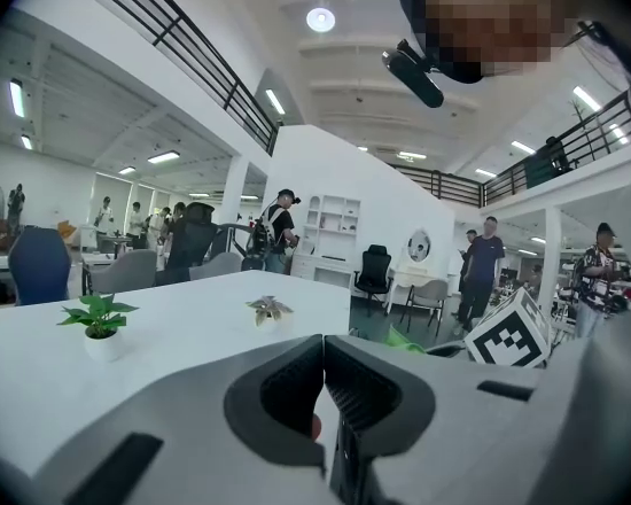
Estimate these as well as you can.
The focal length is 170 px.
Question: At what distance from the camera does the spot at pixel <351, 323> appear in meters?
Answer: about 2.10m

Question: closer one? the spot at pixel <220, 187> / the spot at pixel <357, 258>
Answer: the spot at pixel <357, 258>

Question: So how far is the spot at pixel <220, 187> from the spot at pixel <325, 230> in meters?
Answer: about 4.16m

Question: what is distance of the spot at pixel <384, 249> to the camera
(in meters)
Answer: about 2.86m

